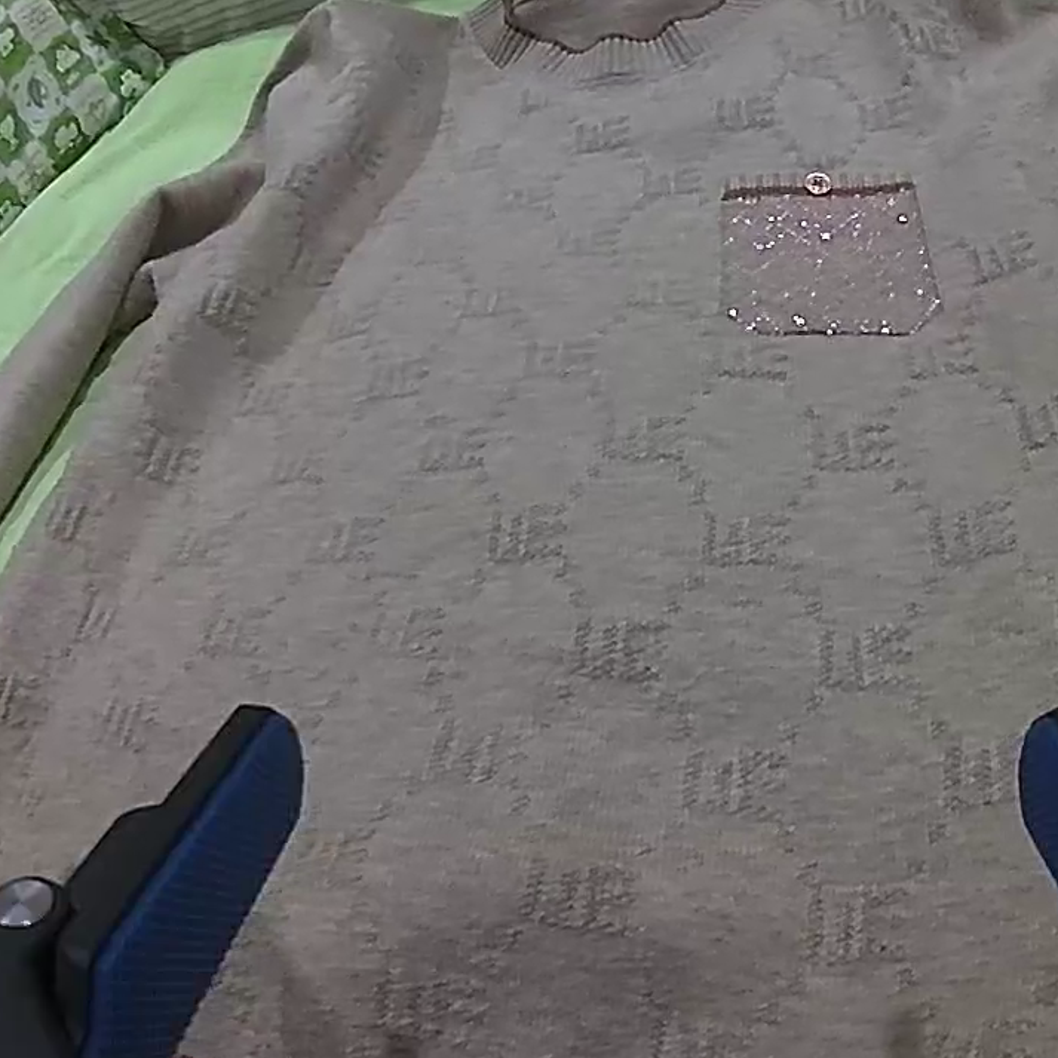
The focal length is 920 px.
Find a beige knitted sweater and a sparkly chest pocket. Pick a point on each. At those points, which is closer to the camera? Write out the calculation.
Beige knitted sweater: at (668, 517), depth ≈ 26.5 cm
Sparkly chest pocket: at (824, 258), depth ≈ 31.8 cm
Comparison: 26.5 < 31.8
Answer: beige knitted sweater
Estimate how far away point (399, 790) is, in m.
0.220
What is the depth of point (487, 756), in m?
0.223
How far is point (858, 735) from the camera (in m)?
0.209
